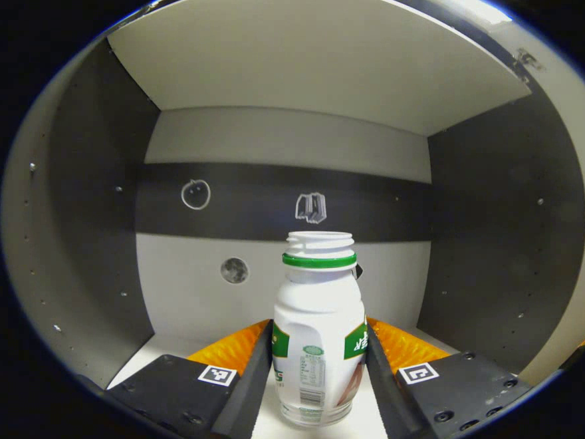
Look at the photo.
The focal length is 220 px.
Tell me if point <153, 306> is beyond 62 centimeters from the camera. (yes/no)
no
Give me the depth of point <481, 196>. Tell me briefly.
21.5 centimeters or so.
what is distance of point <205, 108> to the camera
Tell me briefly.
28.5 centimeters, roughly.
